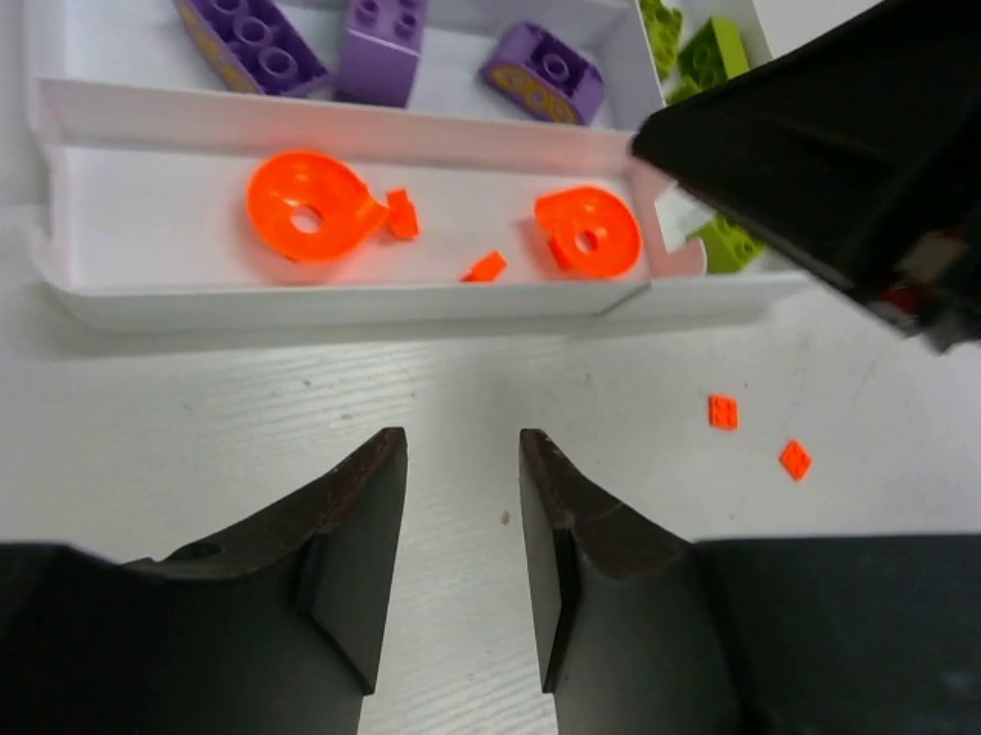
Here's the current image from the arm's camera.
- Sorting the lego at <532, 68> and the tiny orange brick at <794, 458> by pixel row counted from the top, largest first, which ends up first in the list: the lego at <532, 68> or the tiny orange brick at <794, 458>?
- the tiny orange brick
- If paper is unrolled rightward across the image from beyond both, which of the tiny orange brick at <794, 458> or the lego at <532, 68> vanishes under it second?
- the tiny orange brick
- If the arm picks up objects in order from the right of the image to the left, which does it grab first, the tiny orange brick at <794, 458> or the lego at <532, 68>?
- the tiny orange brick
